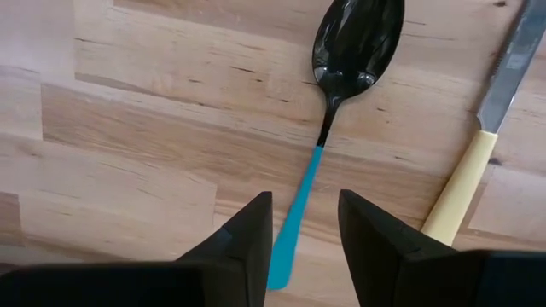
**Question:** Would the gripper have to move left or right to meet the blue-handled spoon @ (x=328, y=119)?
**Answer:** Right

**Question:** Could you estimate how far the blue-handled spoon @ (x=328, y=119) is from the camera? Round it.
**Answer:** About 17 centimeters

